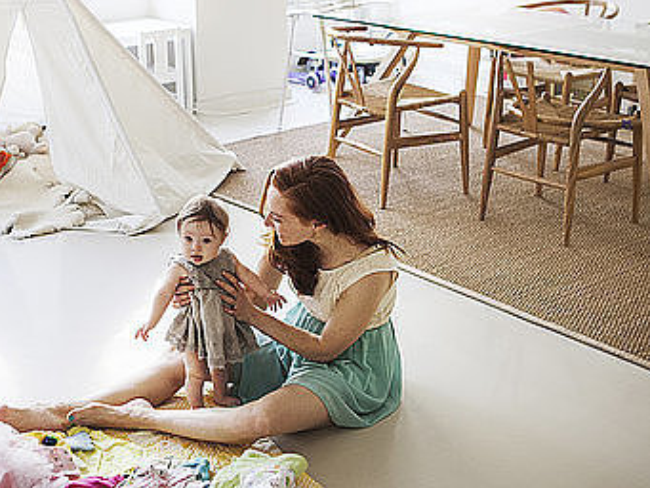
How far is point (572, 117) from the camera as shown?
13.0 feet

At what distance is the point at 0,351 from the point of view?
10.3 ft

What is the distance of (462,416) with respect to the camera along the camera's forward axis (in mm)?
2821

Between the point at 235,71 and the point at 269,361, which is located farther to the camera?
the point at 235,71

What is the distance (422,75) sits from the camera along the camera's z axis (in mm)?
6575

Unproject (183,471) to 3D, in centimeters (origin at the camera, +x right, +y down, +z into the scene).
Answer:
(-32, 51, 247)

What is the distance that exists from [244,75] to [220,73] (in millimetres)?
156

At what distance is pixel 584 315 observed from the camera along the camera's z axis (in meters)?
3.37

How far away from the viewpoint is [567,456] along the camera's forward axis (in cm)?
264

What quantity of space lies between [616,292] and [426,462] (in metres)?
1.21

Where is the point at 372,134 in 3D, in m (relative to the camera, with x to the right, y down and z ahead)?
(0.23, -0.54, 5.32)

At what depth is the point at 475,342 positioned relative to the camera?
127 inches

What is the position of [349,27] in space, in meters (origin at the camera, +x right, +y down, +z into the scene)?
(0.11, -0.97, 4.82)

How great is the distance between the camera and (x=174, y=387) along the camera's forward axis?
9.26 feet

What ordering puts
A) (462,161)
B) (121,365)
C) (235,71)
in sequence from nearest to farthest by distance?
1. (121,365)
2. (462,161)
3. (235,71)

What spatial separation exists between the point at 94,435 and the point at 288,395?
0.49 metres

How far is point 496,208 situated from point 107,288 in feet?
5.23

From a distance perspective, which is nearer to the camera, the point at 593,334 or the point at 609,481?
the point at 609,481

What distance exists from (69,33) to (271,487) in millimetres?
2529

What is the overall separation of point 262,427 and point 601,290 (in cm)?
146

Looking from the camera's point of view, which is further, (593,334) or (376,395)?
(593,334)

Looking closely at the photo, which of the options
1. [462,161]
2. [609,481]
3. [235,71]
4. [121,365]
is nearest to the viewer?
[609,481]

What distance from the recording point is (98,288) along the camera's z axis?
142 inches
